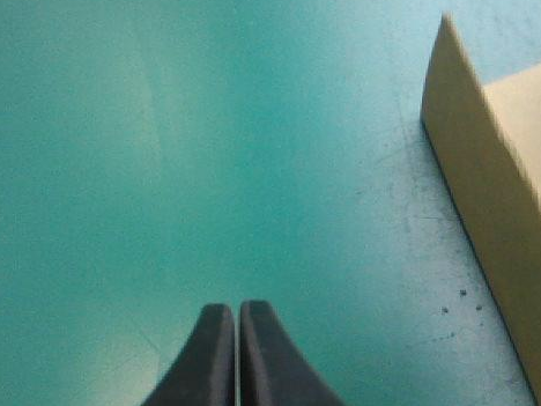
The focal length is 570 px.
What depth does the camera see the surface at (x=133, y=20) at? Roughly is fine.
approximately 39 centimeters

Let me know the depth of the surface at (x=293, y=1). Roughly is fine.
approximately 36 centimeters

What's the range from the camera to the surface at (x=69, y=26)? Roughly is fine.
approximately 40 centimeters

What's the distance to the surface at (x=171, y=268) from the camera position? Roughly is fine.
approximately 33 centimeters

From the camera, how far is the surface at (x=152, y=326)? Roughly is fine.
approximately 33 centimeters

How far is it from the surface at (x=133, y=20) over to the surface at (x=293, y=1)? Roughly is fine.
approximately 11 centimeters

